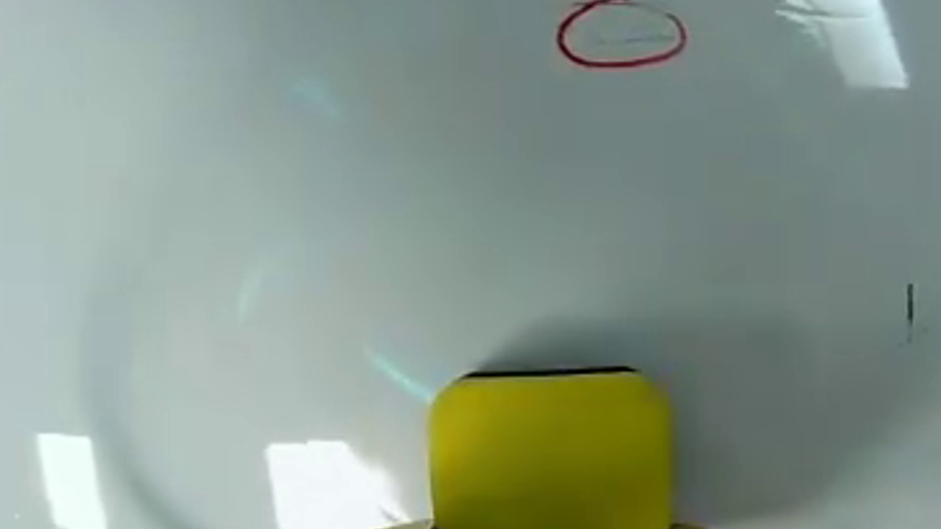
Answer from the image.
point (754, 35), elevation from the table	0.0 cm
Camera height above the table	13.2 cm
